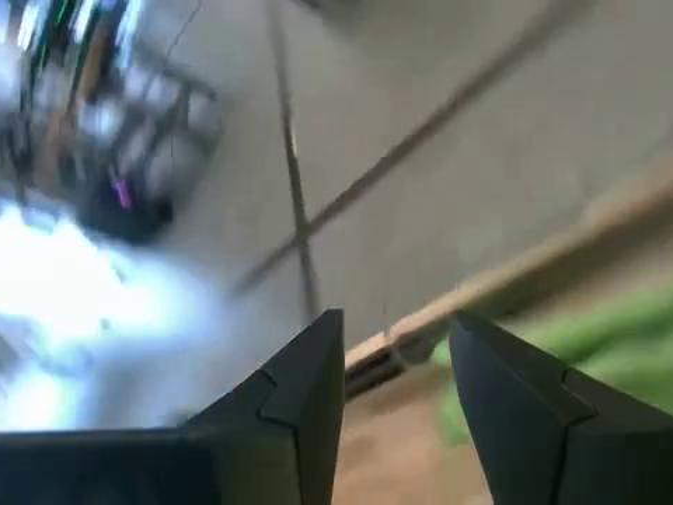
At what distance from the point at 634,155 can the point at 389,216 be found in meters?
0.81

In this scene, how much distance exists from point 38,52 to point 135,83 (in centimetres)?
54.6

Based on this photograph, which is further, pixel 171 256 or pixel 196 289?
pixel 171 256

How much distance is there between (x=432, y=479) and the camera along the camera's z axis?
0.32m

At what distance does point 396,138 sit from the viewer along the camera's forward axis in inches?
70.20

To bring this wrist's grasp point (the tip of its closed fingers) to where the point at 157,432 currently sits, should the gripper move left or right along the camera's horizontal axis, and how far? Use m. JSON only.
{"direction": "left", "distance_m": 0.031}

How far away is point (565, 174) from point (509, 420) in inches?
51.94

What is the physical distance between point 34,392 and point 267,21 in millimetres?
3226

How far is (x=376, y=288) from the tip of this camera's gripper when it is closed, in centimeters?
152.1

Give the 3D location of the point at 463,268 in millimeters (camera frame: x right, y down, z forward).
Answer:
(389, 49, 1370)

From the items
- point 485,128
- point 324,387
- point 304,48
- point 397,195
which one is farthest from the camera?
point 304,48

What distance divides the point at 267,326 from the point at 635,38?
5.529ft

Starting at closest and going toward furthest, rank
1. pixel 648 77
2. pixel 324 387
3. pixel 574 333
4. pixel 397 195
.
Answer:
pixel 324 387
pixel 574 333
pixel 648 77
pixel 397 195

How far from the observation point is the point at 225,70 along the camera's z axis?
3344mm

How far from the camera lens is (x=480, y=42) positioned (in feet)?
5.23

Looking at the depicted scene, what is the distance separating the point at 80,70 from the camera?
2.95 meters

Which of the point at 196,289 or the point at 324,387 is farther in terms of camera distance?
the point at 196,289

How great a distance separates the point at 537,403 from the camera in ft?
0.21

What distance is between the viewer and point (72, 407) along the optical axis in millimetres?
3642

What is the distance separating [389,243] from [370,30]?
1128mm

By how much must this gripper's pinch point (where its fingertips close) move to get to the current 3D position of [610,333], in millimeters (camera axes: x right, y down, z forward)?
(148, 30, 154)

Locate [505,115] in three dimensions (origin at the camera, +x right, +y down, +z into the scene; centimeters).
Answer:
(54.3, -43.9, 142.7)

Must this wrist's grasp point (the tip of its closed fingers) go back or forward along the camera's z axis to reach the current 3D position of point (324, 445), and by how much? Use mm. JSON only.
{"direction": "back", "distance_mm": 33}

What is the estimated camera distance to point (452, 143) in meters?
1.56

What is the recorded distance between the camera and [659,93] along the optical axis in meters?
1.10

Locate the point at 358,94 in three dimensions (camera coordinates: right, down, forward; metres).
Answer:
(0.101, -0.714, 2.056)

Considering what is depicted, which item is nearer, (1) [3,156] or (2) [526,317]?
(2) [526,317]
